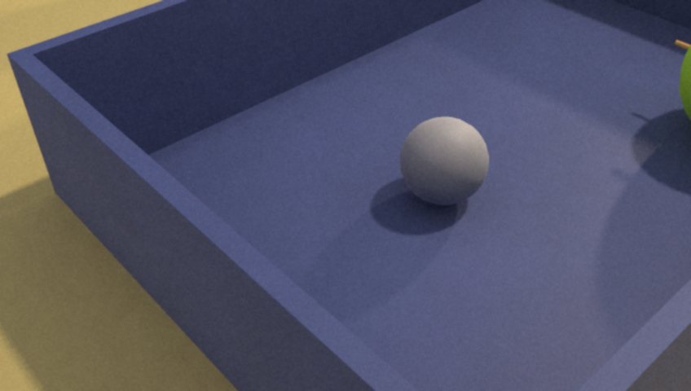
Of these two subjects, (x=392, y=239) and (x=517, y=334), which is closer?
(x=517, y=334)

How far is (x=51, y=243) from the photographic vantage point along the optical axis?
32.0 cm

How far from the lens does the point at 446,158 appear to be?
307 millimetres

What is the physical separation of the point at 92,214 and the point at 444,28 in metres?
0.260

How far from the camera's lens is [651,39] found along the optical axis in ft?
1.485

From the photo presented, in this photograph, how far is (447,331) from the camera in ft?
0.910

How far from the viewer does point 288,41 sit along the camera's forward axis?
1.285 feet

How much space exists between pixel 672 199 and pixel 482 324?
12.3cm

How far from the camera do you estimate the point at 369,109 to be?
1.294 feet

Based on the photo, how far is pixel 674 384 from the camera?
0.223 metres

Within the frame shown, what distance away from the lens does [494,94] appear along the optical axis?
1.331 feet

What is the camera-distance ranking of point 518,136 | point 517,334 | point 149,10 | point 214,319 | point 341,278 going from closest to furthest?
1. point 214,319
2. point 517,334
3. point 341,278
4. point 149,10
5. point 518,136

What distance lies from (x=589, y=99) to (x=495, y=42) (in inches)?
3.06

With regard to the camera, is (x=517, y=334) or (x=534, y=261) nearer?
(x=517, y=334)

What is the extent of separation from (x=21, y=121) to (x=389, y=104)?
20.1cm

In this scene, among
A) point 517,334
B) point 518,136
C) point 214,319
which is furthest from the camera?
point 518,136

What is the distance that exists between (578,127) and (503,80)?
0.187 feet

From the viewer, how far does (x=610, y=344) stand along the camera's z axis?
0.272 meters

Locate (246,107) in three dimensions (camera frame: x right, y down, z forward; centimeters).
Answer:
(-5.4, -4.8, 39.4)

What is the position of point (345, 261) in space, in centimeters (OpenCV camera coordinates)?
(0.0, 2.8, 30.6)

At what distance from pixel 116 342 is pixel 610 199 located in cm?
22.6

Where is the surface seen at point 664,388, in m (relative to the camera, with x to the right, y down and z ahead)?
(0.094, 0.057, 0.213)
